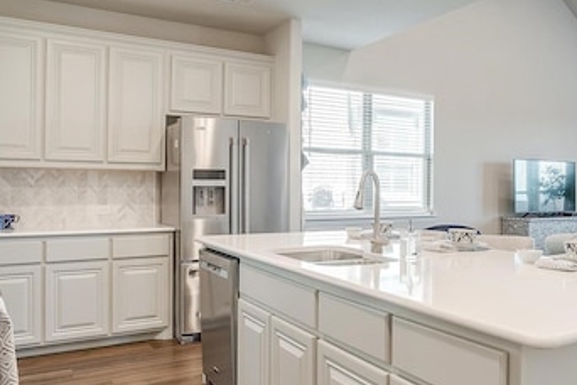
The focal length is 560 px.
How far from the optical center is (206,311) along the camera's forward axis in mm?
3303

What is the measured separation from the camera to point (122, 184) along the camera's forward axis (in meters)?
4.94

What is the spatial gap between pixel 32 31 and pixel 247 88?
5.40 feet

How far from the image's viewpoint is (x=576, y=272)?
1.94 m

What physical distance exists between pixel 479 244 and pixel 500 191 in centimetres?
462

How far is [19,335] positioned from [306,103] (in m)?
3.19

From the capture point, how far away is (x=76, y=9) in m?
4.77

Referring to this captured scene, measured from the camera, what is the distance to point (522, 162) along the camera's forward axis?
6.77 m

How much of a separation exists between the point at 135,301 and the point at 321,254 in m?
2.12

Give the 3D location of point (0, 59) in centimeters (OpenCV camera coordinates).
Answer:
(-199, -92, 428)

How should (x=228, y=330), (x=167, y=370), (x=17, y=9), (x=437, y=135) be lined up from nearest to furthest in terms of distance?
(x=228, y=330), (x=167, y=370), (x=17, y=9), (x=437, y=135)

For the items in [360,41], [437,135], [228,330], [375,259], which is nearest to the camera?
[375,259]

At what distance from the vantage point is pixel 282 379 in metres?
2.34

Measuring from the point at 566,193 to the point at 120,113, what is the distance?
5.58 meters

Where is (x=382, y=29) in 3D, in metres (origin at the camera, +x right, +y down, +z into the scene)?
(0.86, -1.47, 5.03)

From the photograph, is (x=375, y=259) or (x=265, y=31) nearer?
(x=375, y=259)

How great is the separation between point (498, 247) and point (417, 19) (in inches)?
95.4

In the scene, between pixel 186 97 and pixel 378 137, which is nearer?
pixel 186 97

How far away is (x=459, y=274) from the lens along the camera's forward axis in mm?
1952

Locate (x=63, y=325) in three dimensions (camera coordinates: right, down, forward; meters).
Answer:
(-1.58, 0.95, 4.24)

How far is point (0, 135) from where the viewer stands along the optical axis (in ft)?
14.1

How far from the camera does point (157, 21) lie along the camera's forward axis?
504cm
